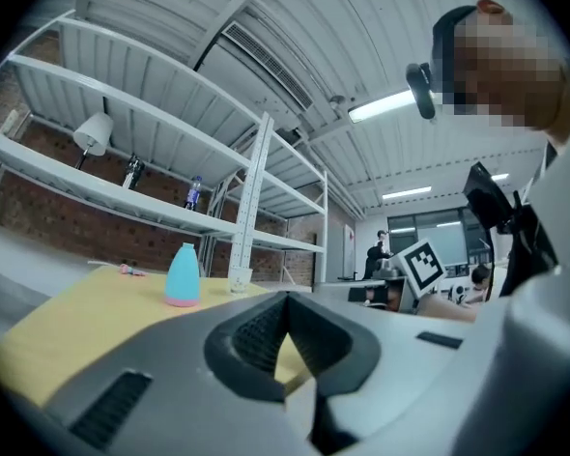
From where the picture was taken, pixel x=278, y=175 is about 1.66 meters away.
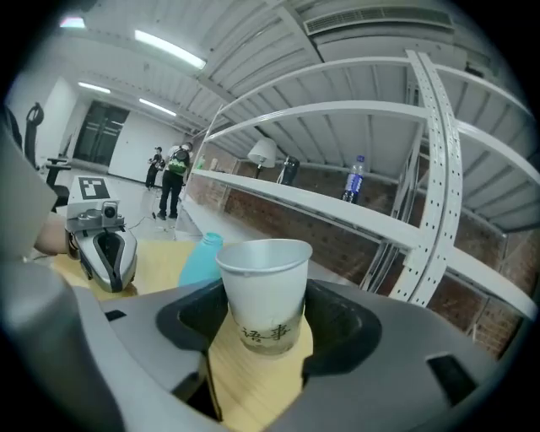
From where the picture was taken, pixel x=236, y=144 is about 1.22 meters away.
